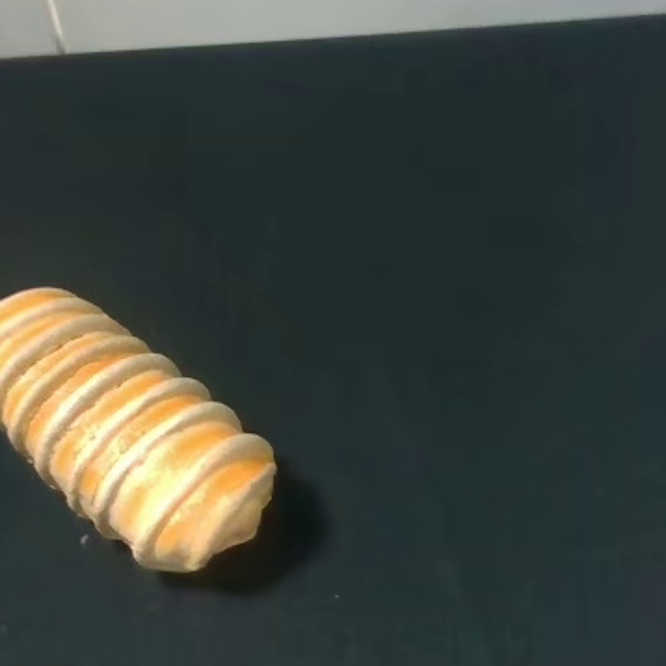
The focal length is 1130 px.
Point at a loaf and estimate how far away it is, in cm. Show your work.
Position in the image: (157, 462)
Endpoints: (60, 489), (168, 361)
Size in pixels = √((168 - 60)² + (489 - 361)²) = 167 px
Physical size ≈ 6.2 cm
Distance from the camera = focal length · physical size / size in pixels = 1130 · 6.2 / 167 = 42.0 cm
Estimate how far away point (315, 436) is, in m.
0.467
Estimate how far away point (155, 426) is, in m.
0.400
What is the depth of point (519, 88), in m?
0.639
